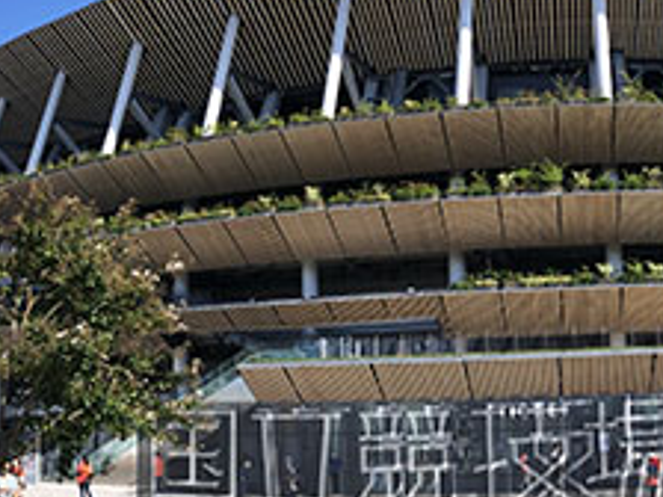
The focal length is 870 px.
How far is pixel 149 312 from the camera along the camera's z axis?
14.3 meters

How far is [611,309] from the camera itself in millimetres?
28340

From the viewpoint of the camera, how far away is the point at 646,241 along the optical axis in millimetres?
30386

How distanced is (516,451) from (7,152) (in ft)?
147

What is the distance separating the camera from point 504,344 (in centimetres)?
2820

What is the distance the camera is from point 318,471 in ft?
48.1

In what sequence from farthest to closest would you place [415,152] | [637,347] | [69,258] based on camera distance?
1. [415,152]
2. [637,347]
3. [69,258]

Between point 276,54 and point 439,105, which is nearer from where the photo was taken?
point 439,105

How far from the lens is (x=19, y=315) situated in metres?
14.0

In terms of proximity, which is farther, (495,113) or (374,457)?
(495,113)

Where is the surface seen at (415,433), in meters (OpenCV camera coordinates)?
(1.39, 3.07, 14.35)

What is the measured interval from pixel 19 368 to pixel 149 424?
1839 millimetres

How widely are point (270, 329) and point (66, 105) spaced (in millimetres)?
18908

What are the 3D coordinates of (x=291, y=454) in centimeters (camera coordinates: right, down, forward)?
(-62, 344, 1483)

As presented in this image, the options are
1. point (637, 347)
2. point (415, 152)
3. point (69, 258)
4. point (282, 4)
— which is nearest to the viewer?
point (69, 258)

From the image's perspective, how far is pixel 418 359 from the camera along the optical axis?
92.6 ft

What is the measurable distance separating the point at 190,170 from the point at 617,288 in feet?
57.6

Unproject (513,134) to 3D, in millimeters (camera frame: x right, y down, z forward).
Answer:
(6566, -4161, 31215)

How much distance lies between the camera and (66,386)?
13.1 meters

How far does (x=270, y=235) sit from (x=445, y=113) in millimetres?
8042

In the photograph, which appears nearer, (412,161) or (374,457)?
(374,457)

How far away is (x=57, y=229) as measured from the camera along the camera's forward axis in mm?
13983

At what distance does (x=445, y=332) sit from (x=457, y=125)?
7491mm
